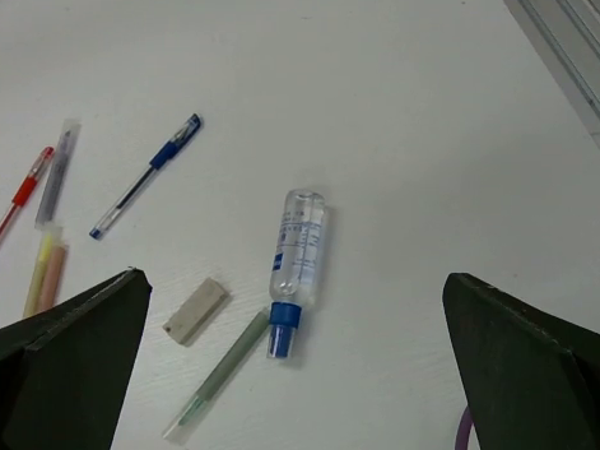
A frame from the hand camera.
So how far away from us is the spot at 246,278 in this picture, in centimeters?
40.6 centimeters
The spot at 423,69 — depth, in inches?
17.6 inches
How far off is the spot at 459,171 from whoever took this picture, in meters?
0.404 meters
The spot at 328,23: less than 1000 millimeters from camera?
yes
